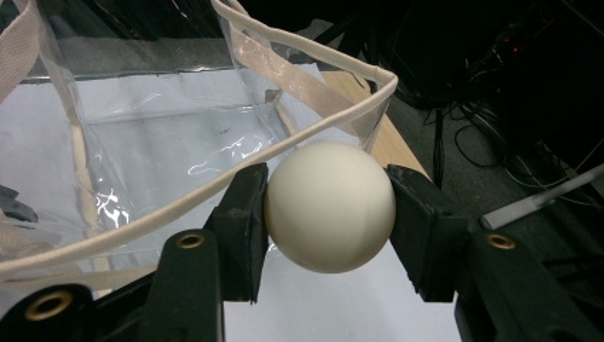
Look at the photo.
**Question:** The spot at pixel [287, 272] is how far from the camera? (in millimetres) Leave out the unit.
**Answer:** 317

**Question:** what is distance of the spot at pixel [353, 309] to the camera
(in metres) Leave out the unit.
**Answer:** 0.315

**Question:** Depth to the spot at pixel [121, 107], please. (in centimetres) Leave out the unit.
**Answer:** 36.6

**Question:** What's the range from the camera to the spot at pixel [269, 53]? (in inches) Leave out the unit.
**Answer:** 11.1

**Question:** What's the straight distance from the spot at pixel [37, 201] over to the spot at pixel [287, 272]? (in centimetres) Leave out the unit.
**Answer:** 24.7

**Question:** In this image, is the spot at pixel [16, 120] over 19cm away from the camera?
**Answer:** yep

